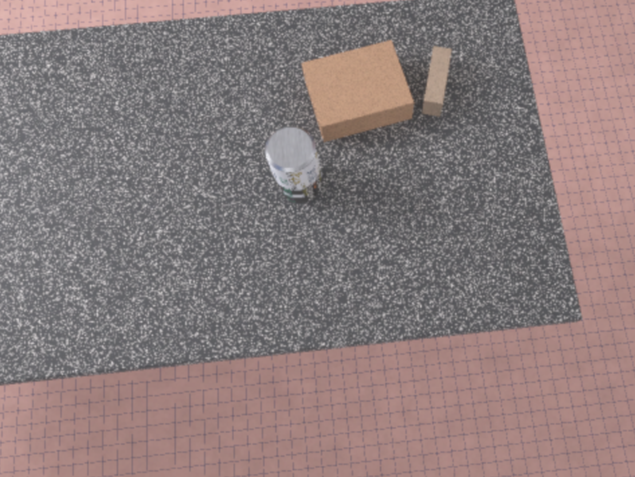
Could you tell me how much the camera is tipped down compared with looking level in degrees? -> 73
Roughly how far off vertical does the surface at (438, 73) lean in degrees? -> 90
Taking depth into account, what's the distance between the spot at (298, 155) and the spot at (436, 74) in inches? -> 10.6
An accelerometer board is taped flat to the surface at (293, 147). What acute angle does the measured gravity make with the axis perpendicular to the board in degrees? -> 0
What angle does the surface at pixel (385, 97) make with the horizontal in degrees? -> 0
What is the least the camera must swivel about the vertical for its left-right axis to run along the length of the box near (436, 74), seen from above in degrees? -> 78
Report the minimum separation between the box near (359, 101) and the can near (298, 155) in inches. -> 1.6
